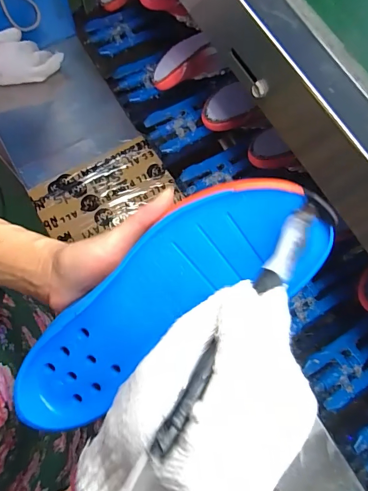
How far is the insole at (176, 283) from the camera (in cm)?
26.2
